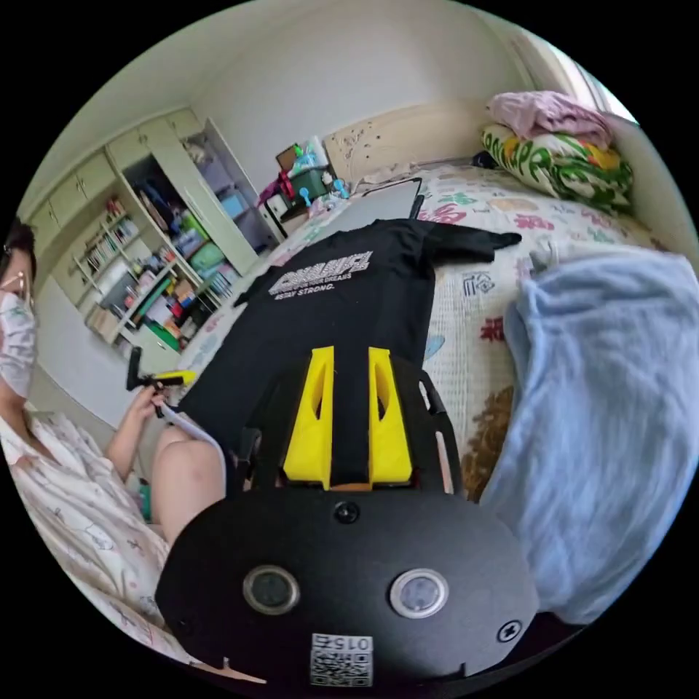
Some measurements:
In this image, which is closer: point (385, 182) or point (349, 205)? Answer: point (349, 205)
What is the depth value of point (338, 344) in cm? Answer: 67.4
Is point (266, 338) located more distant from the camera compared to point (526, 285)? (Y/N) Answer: Y
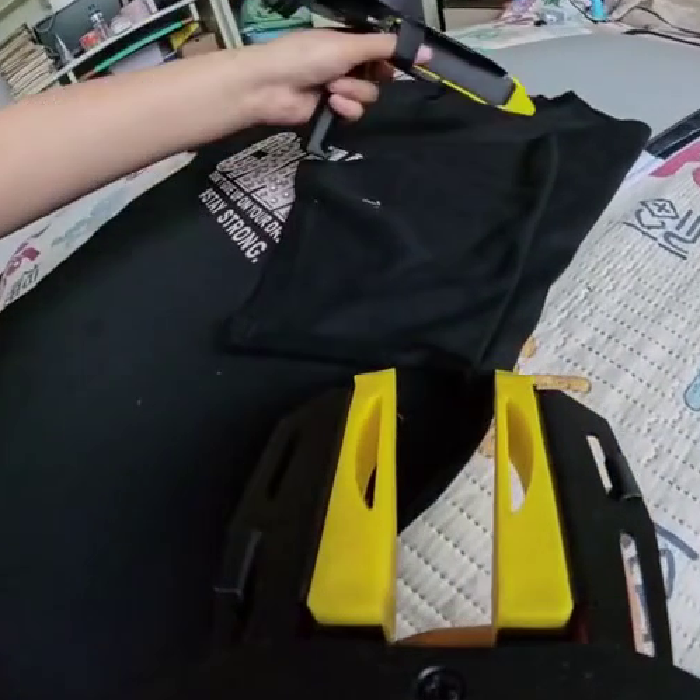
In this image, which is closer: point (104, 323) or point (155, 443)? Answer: point (155, 443)
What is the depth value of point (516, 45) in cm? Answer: 127.9
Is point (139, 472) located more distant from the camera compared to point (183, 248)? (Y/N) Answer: N
